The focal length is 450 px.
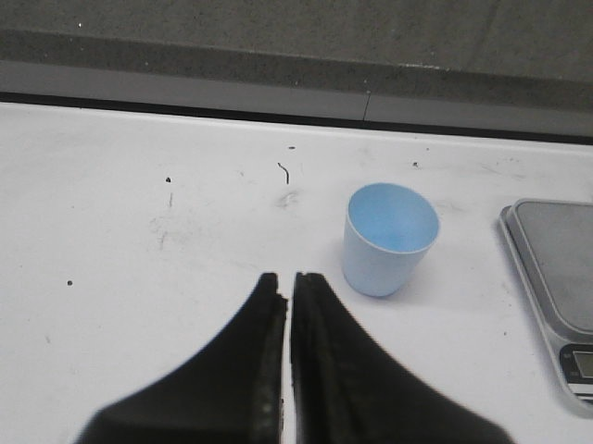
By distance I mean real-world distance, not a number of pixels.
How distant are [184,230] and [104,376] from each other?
146mm

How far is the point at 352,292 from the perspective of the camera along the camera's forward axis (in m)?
0.414

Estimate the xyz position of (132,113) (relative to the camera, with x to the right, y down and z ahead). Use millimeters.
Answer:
(-200, -107, 554)

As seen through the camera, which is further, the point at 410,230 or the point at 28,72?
the point at 28,72

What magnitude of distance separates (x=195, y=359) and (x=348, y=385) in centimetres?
2.7

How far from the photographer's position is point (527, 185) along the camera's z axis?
1.733ft

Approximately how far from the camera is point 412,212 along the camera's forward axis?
0.400m

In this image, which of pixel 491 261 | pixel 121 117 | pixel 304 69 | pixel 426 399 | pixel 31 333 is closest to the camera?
pixel 426 399

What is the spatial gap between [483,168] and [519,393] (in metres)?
0.266

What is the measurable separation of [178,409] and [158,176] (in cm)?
44.8

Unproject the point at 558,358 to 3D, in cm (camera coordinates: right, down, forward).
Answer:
(20.5, 12.4, 36.1)

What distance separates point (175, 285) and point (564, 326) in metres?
0.322

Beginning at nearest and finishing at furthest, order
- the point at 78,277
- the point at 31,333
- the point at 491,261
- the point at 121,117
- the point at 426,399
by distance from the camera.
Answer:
the point at 426,399
the point at 31,333
the point at 78,277
the point at 491,261
the point at 121,117

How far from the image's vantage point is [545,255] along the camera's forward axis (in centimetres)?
40.9

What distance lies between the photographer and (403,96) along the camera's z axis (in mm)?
537

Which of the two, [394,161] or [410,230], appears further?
[394,161]

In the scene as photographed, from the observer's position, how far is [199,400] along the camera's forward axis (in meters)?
0.063

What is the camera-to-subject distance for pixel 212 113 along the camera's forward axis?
56.7cm

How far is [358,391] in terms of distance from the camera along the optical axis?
0.222 ft

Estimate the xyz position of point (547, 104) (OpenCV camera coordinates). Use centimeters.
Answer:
(29.6, -11.5, 54.2)

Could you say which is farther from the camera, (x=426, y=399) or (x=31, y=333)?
(x=31, y=333)

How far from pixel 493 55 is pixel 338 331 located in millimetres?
536

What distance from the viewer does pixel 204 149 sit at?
20.51 inches
